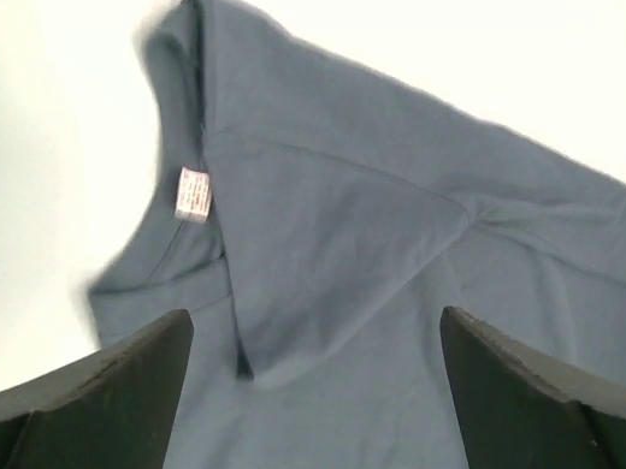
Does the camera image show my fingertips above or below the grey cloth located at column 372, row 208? In the camera image, the fingertips are below the grey cloth located at column 372, row 208.
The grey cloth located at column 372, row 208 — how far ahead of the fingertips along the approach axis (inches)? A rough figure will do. Still 7 inches.
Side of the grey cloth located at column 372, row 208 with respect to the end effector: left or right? Going by the photo, right.
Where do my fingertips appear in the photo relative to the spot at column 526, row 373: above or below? The fingertips appear above the spot at column 526, row 373 in the photo.
